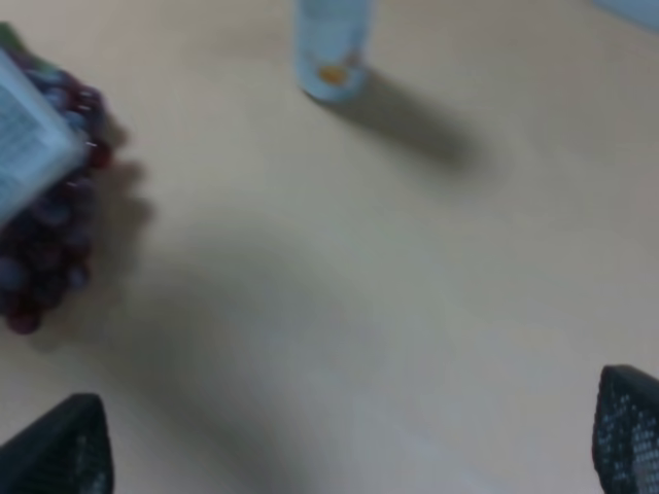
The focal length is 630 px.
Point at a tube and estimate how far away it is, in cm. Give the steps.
Pixel: (333, 47)
Endpoints: (295, 51), (362, 51)
Size in pixels = 362 − 295 = 67 px
Real size ≈ 4.5 cm
Depth = focal length × real size ÷ size in pixels = 630 × 4.5 ÷ 67 = 42.3 cm
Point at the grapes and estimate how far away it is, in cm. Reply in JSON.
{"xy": [47, 248], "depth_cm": 34.2}
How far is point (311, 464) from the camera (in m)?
0.351
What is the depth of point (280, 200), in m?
0.412
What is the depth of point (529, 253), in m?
0.414
